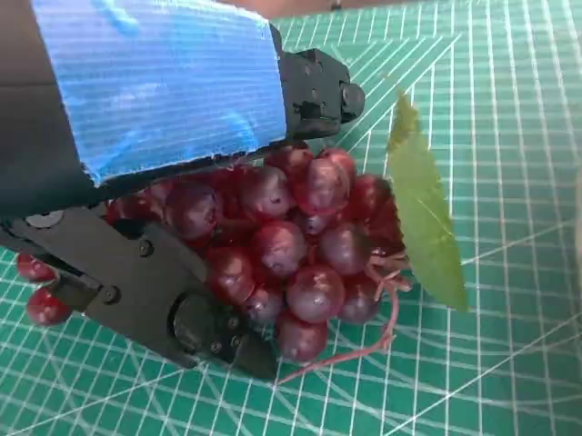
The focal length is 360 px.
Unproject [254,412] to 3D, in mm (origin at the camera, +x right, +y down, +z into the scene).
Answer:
(-12, 66, 120)

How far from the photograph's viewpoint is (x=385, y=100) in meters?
0.193

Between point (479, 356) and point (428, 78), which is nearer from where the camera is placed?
point (479, 356)

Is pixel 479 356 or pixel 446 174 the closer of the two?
pixel 479 356

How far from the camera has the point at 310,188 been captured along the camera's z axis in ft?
0.364

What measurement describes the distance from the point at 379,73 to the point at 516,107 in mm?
75

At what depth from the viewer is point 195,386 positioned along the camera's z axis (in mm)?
130

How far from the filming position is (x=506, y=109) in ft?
0.556

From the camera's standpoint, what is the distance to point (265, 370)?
11.5cm

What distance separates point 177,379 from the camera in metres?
0.133

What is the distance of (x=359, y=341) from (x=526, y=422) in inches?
2.05

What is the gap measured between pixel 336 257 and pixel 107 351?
0.106 metres

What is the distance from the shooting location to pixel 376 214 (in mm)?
123

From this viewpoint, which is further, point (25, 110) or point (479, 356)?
point (479, 356)

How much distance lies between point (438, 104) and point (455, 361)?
12.7 cm

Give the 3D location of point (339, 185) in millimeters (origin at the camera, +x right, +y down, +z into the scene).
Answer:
(16, -11, 113)

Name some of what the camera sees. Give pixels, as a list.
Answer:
- green leaf (423, 219)

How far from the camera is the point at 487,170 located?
153mm
